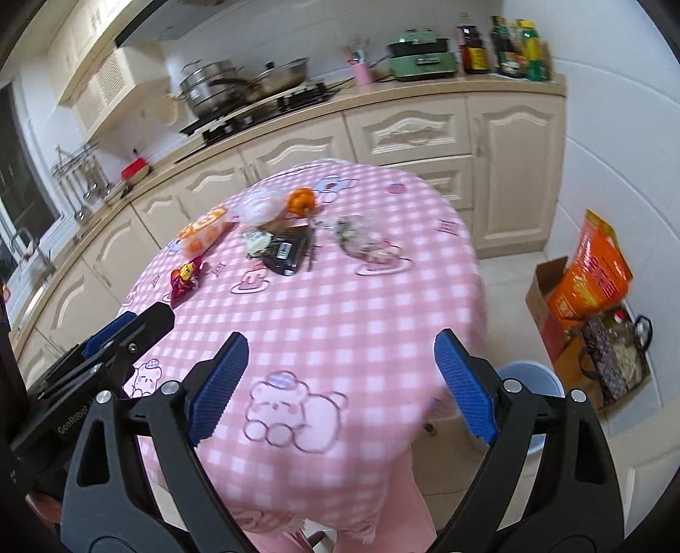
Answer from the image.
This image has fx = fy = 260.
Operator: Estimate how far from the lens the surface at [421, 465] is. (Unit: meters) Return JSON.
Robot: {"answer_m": 0.597}
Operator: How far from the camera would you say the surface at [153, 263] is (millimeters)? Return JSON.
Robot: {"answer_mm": 436}
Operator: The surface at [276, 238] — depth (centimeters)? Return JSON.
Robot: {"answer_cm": 30.9}
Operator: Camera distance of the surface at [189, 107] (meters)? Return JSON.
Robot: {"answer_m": 0.936}
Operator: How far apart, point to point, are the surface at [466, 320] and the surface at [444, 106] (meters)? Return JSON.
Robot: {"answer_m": 0.767}
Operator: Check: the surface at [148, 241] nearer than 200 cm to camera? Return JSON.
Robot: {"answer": true}
